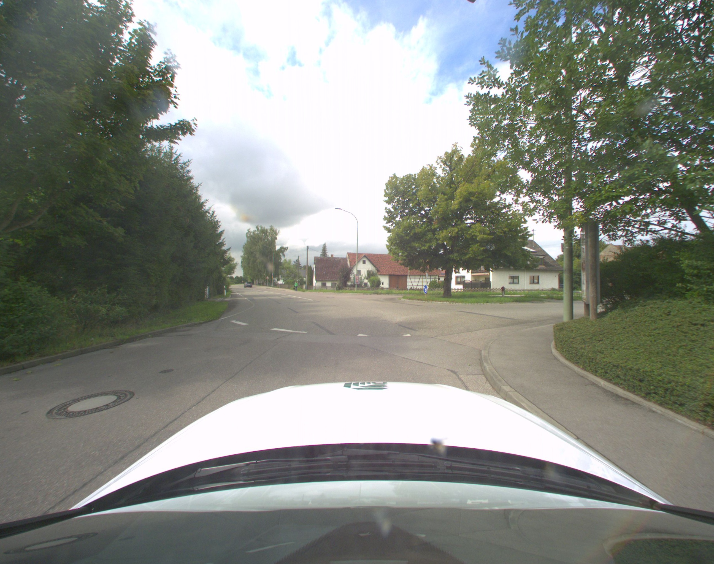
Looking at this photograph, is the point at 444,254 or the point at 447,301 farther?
the point at 444,254

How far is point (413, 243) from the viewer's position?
18764 mm

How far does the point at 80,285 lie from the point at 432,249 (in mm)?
18748

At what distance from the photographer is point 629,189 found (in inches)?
129

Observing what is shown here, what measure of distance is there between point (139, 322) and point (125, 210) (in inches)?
155

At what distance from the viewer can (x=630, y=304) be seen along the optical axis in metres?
4.34

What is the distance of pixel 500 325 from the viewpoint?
8.60 m

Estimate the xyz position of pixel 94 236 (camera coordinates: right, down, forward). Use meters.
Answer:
(-8.48, -1.38, 8.47)

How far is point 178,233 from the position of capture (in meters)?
11.8

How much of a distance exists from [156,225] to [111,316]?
12.1ft

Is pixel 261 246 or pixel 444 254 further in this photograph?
pixel 261 246

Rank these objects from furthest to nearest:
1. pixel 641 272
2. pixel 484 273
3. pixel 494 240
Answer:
pixel 484 273
pixel 494 240
pixel 641 272

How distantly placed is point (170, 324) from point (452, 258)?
16.7 meters

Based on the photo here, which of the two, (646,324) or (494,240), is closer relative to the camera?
(646,324)

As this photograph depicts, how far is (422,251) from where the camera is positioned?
70.0 feet

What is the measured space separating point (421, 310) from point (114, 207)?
11.7 metres

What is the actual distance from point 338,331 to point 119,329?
6.49m

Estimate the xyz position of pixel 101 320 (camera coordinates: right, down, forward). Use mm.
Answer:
(-6916, 1066, 7103)

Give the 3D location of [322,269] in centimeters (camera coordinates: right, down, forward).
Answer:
(-828, -238, 5677)

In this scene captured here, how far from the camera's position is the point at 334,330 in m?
8.24

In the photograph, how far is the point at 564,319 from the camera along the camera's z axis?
5.94 metres

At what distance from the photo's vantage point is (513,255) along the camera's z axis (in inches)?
781

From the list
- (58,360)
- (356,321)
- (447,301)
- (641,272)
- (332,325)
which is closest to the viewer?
(641,272)
